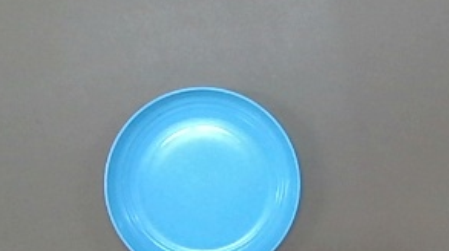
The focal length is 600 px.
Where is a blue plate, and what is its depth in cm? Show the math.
Position in the image: (203, 172)
Edge pixels: (104, 184), (299, 184)
Apparent size = 299 - 104 = 195 px
Actual size ≈ 19.7 cm
Distance from the camera = focal length × actual size / apparent size = 600 × 19.7 / 195 = 60.6 cm
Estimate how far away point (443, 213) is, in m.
0.636
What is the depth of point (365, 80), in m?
0.624
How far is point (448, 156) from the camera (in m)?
0.632
